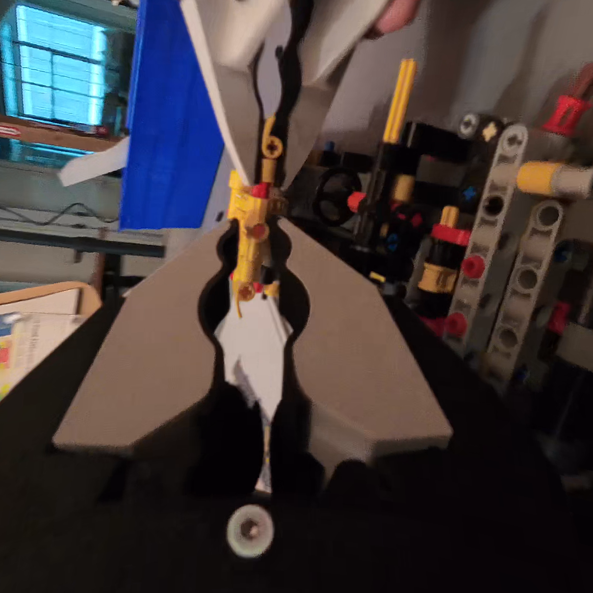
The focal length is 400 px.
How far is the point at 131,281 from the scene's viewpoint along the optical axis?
218.8 cm

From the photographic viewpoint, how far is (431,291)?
0.123 m

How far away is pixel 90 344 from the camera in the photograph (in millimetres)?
79

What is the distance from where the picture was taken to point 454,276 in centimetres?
12.1

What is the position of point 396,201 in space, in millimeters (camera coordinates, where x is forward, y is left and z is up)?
(125, -30, 31)

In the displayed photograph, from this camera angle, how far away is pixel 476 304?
0.108 m

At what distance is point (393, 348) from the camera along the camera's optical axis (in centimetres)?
8.5

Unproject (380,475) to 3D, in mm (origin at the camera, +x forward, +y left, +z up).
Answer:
(66, -12, -27)

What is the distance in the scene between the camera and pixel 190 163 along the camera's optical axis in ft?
1.398

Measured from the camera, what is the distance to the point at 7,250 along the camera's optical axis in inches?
168.52

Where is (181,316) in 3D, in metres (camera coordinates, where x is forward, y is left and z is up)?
(0.088, 0.026, -0.004)

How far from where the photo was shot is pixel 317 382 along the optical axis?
76mm

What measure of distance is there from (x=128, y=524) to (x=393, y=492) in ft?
0.124

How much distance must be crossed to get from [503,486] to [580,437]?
0.037m
